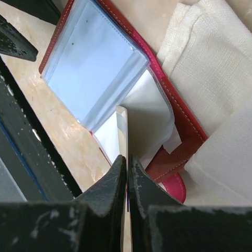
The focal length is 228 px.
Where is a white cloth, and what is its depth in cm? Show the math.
Pixel: (218, 58)
Opposite edges: (173, 83), (250, 32)
Span in the image = sqrt((250 - 173)^2 + (83 - 32)^2) = 92 px
True span: about 5.5 cm
Distance = focal length * true span / span in the image = 228 * 5.5 / 92 = 13.6 cm
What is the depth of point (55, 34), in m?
0.198
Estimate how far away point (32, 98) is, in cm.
26.3
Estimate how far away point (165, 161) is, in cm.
16.3
